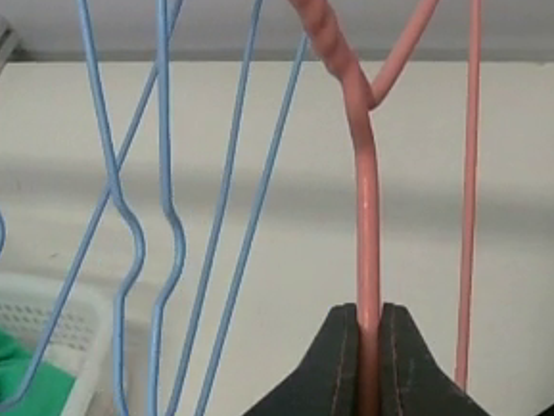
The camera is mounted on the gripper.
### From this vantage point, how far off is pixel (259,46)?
84.0 cm.

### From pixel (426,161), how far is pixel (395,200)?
4.8 cm.

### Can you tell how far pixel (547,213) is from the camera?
59.9 cm.

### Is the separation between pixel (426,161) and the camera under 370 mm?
No.

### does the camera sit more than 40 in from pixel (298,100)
No.

